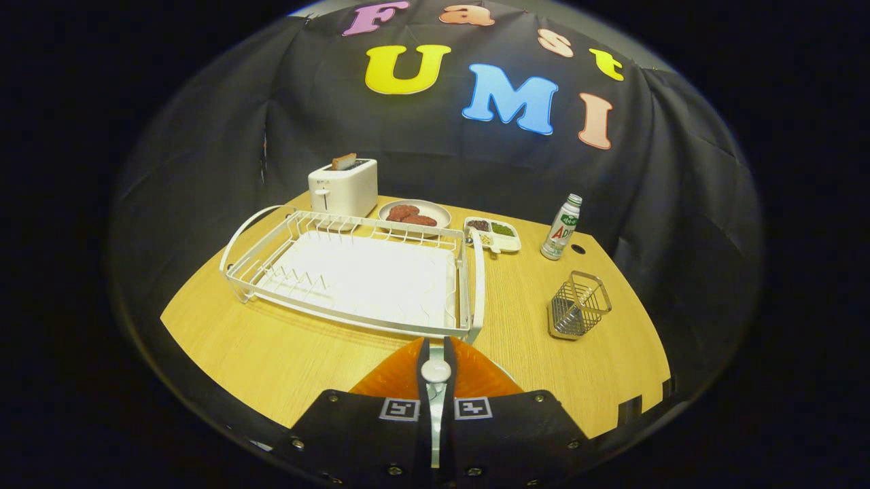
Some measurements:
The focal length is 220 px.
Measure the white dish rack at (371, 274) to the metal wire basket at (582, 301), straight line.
40.8 cm
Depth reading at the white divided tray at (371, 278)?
37.7 cm
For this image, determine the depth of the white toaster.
45.7 cm
